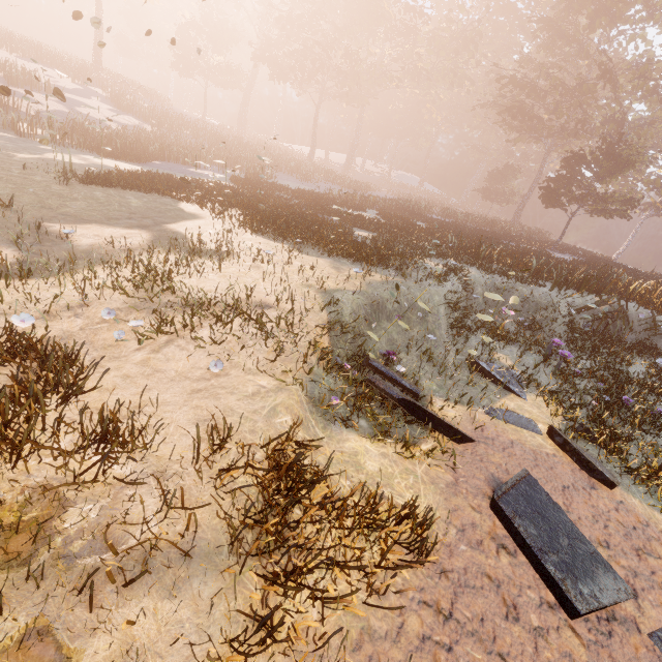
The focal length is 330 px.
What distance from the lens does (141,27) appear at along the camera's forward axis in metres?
54.7

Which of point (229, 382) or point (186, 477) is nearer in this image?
point (186, 477)

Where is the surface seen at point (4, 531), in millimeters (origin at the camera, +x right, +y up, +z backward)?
(-2594, -1591, -2631)

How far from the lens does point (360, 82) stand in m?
42.5

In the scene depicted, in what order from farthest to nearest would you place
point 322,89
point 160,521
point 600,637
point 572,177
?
point 322,89
point 572,177
point 600,637
point 160,521

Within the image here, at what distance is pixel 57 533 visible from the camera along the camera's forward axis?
2.78m

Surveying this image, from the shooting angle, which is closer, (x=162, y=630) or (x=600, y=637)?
(x=162, y=630)

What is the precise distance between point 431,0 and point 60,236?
82.5m

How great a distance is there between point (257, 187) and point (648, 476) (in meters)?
19.7

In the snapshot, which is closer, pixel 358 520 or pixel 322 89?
pixel 358 520

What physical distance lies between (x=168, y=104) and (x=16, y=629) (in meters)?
57.1

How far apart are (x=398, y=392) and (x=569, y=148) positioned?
2007 inches

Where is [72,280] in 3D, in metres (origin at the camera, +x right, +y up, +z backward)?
(-4.71, 0.92, -6.04)

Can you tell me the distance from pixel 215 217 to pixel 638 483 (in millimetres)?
12556

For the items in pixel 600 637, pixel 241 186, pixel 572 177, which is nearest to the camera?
pixel 600 637

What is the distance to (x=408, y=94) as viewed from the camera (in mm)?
61031

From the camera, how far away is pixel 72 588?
2.48 metres

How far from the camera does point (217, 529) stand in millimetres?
3168

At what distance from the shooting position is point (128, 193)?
38.5 feet

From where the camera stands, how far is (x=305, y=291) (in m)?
7.32

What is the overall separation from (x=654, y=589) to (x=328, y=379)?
186 inches

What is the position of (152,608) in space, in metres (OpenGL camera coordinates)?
(-1.36, -2.11, -2.52)

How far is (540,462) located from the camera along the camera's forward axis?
5.41 meters
